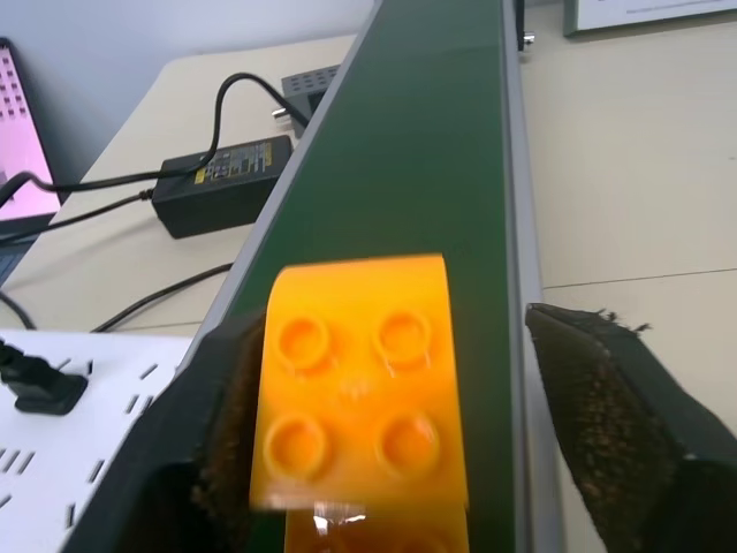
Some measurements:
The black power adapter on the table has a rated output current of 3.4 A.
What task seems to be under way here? Picking up or placing an orange block
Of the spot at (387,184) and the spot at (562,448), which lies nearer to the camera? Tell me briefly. The spot at (562,448) is closer.
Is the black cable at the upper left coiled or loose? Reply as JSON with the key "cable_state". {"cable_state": "loose"}
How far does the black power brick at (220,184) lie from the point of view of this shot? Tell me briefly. The depth is 28.2 centimeters.
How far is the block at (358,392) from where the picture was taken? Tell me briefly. About 7.4 centimeters.
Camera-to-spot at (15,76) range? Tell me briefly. About 55.2 centimeters from the camera.
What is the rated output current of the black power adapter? The black power adapter's rated output current is 3.4 A.
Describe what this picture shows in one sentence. A shiny orange toy block with round studs sits between two dark gripper fingers above a long green strip with grey edges, on a pale table with cables and a black power adapter.
